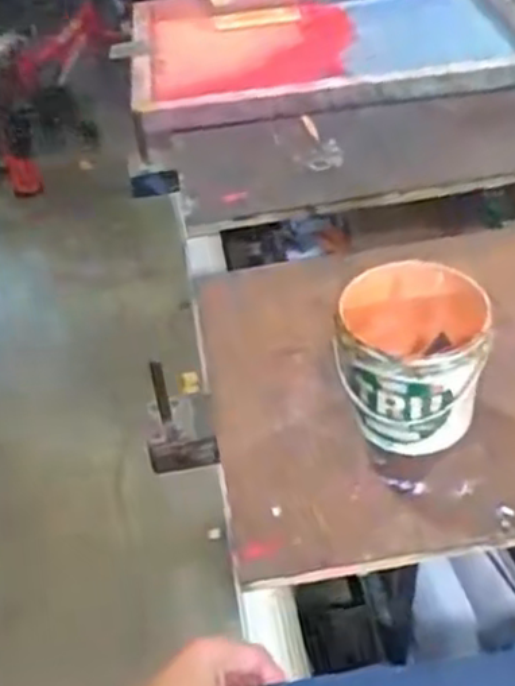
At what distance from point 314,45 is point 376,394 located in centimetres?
97.4

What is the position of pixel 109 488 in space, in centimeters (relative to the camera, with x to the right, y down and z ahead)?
(-38.4, 37.6, 229.0)

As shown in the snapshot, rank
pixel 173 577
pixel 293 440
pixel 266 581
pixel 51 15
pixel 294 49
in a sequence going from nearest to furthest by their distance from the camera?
pixel 266 581 → pixel 293 440 → pixel 294 49 → pixel 173 577 → pixel 51 15

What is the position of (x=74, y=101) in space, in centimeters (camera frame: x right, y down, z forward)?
(-58.7, -77.4, 272.8)

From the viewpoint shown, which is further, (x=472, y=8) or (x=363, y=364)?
(x=472, y=8)

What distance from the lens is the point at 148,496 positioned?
2.257 meters

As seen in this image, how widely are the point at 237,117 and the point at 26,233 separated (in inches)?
62.36

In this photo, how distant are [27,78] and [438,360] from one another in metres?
2.413

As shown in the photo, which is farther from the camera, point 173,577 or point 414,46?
point 173,577

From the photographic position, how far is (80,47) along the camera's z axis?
2680mm

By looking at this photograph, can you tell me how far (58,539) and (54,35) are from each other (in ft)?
5.143

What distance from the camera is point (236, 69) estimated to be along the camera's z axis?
1586 millimetres

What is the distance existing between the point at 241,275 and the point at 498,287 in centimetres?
28.4

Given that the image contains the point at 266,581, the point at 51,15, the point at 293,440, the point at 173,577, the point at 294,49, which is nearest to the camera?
the point at 266,581

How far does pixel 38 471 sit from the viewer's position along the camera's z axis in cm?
234.4

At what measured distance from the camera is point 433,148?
123.9 cm

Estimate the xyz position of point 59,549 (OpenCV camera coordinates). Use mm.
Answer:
(-518, 537, 2317)

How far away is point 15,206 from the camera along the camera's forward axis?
9.088 feet

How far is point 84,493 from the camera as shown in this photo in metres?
2.305

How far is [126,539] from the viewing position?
7.476 feet

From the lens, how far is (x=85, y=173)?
2.755 m

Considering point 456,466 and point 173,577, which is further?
point 173,577

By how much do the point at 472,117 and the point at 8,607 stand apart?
5.750ft
